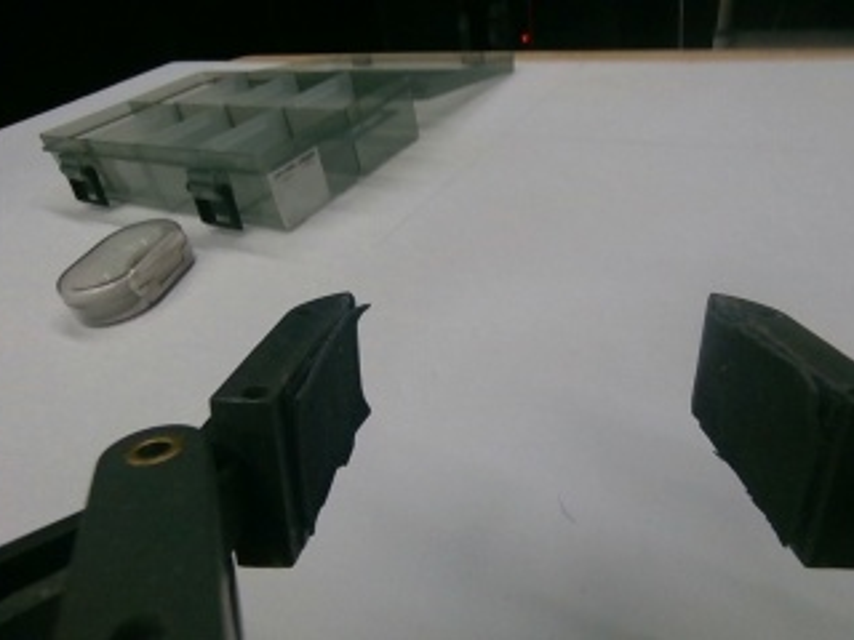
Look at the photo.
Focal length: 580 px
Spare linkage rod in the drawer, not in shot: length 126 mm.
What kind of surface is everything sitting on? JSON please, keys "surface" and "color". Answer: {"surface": "flat tabletop", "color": "white"}
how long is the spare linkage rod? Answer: 126 mm
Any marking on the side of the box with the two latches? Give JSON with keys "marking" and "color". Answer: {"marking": "rectangular label", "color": "whitish"}
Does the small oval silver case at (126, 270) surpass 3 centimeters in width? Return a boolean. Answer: true
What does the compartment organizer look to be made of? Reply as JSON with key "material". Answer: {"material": "translucent plastic"}
